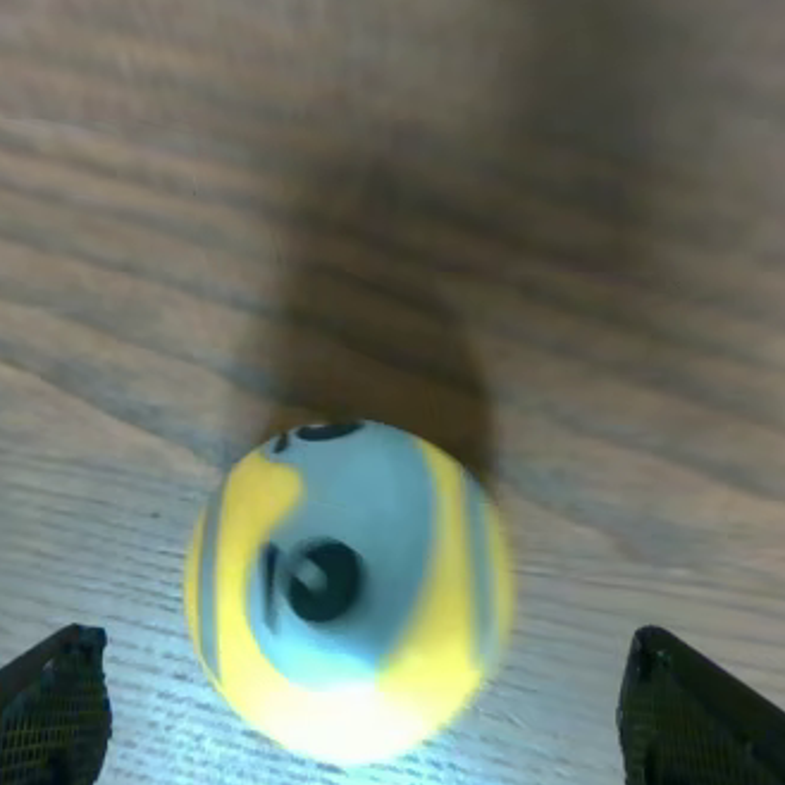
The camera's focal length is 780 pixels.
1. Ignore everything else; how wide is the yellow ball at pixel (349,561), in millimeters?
54 mm
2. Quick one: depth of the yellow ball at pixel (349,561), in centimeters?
11.8 cm
